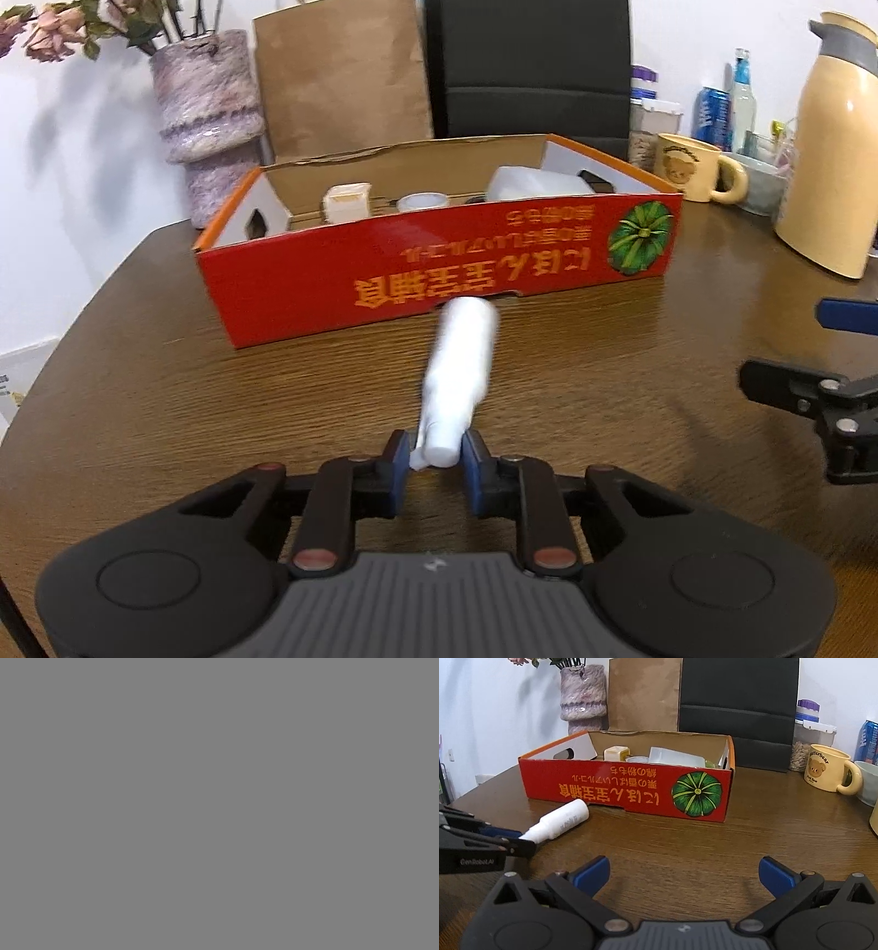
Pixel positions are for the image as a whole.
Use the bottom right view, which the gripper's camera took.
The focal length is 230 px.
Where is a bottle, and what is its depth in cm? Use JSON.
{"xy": [561, 820], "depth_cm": 23.5}
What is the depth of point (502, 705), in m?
0.659
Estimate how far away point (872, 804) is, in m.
0.343
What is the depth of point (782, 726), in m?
0.442
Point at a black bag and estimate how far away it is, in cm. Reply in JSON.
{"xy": [739, 695], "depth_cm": 43.6}
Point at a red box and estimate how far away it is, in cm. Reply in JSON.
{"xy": [629, 791], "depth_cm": 28.1}
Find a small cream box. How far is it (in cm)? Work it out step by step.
Location: (614, 753)
Edge pixels: (603, 753), (630, 753)
Size in the image = 630 − 603 = 27 px
Real size ≈ 5.8 cm
Distance = focal length × real size / size in the image = 230 × 5.8 / 27 = 49.4 cm
